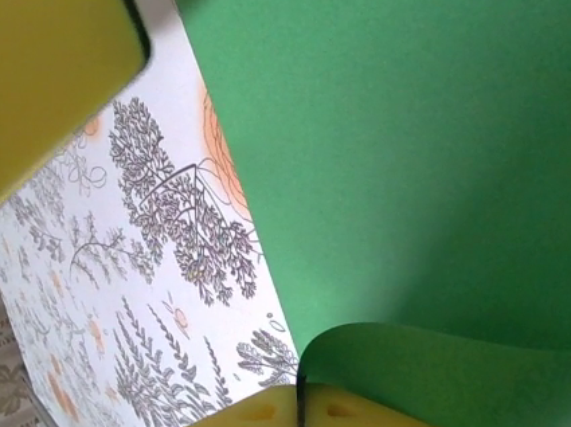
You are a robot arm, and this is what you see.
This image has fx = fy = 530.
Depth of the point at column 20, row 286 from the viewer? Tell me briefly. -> 44.3 centimetres from the camera.
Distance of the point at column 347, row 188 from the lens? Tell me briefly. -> 10.1 centimetres.
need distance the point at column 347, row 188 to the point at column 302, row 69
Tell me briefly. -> Somewhere around 2.4 centimetres.
